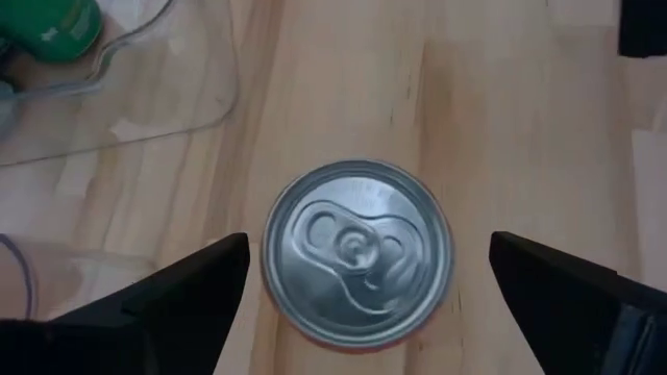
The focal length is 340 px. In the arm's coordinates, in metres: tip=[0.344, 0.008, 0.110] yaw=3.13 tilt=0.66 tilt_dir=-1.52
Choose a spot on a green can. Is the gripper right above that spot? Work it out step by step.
Green can: at (52, 27)
Spot straight below the gripper: (367, 249)
Offset right in the image: about -0.208 m
Offset up in the image: about 0.161 m
Image right, in the arm's axes = (cos(yaw), sin(yaw)) = (cos(3.13), sin(3.13)) = (-1.000, 0.012)
Image up, in the arm's axes = (-sin(yaw), cos(yaw)) = (-0.012, -1.000)
Move = offset right * image right + offset up * image up = -0.208 * (-1.000, 0.012) + 0.161 * (-0.012, -1.000) = (0.206, -0.163) m
Goal = tip + move = (0.344, 0.008) + (0.206, -0.163) = (0.550, -0.155) m
Length of the move = sqrt(0.206^2 + (-0.163)^2) = 0.263 m
Lined up (within 0.02 m)? 0.263 >= 0.02, so no
